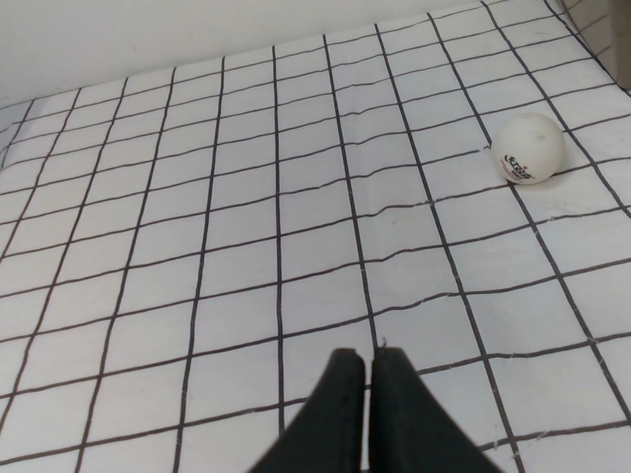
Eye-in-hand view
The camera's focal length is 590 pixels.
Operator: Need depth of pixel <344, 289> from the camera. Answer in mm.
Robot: 309 mm, roughly.
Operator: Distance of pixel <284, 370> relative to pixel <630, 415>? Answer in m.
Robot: 0.148 m or so.
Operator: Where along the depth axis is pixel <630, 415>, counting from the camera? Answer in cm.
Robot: Pixel <630, 415> sits about 22.5 cm away.
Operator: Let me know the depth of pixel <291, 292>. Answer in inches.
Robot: I'd say 12.4 in.
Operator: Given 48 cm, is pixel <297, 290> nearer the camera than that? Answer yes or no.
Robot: yes
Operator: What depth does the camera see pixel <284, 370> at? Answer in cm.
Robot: That's 28.0 cm.
